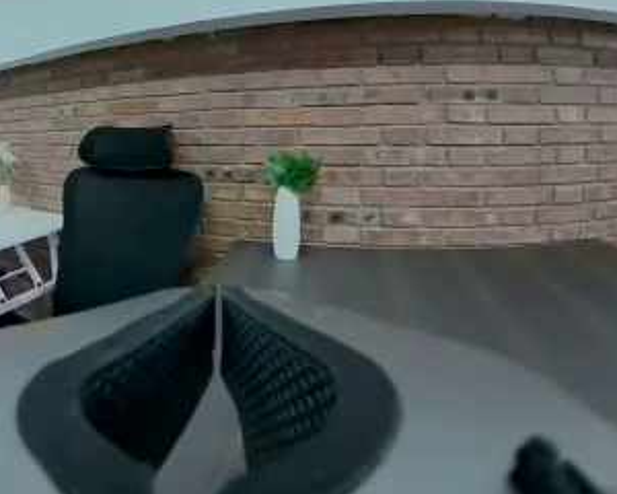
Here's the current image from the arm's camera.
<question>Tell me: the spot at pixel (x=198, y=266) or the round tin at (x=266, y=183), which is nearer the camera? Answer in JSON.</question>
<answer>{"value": null}</answer>
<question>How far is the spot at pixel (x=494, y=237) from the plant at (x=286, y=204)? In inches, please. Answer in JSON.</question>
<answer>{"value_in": 25.3}</answer>
